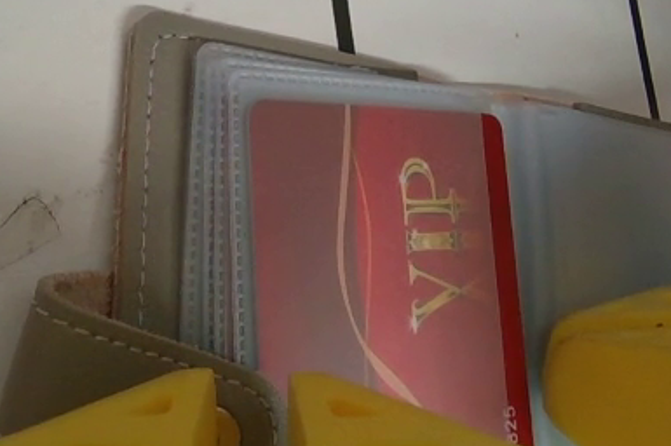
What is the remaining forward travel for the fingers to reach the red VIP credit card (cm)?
2.9 centimetres in the pointing direction.
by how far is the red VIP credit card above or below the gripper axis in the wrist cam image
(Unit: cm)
Shift 0.9 centimetres up to line up.
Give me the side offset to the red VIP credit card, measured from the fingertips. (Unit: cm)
From here, 2.2 centimetres to the right.
